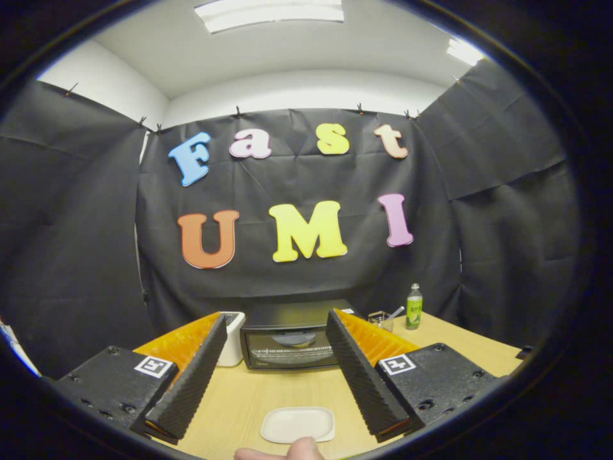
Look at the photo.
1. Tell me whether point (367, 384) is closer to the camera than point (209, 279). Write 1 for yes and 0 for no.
1
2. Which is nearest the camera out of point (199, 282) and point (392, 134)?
The nearer one is point (199, 282).
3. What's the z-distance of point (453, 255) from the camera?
About 97.2cm from the camera.
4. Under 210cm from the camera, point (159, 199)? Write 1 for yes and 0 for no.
1
